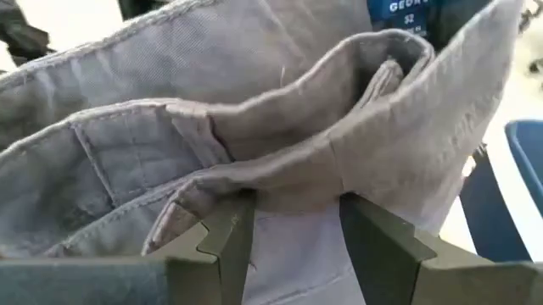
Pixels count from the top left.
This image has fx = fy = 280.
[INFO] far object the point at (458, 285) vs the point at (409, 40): the point at (409, 40)
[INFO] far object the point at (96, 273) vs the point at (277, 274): the point at (277, 274)
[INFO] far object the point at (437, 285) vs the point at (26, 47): the point at (26, 47)
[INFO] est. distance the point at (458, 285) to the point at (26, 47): 743 millimetres
